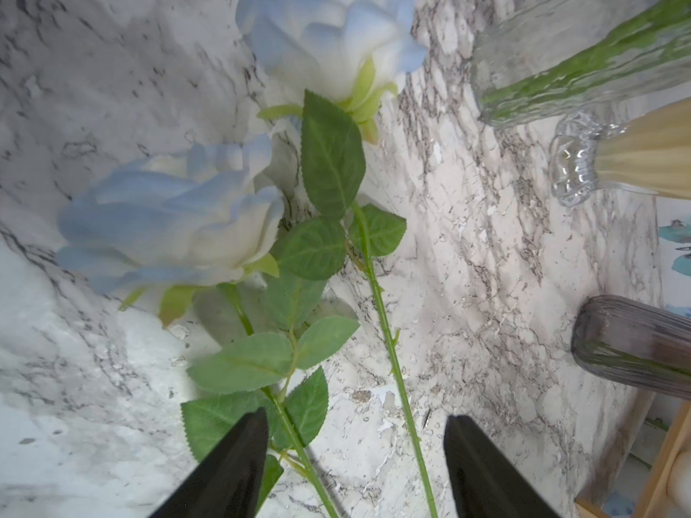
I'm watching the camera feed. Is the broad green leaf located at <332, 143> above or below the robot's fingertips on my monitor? The broad green leaf located at <332, 143> appears above the robot's fingertips in the photo.
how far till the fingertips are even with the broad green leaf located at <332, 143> Looks like 6.2 centimeters.
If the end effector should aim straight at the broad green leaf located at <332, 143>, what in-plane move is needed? Slide 0.9 centimeters left and 7.5 centimeters up.
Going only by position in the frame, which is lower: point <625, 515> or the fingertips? In the frame, point <625, 515> appears lower than the fingertips.
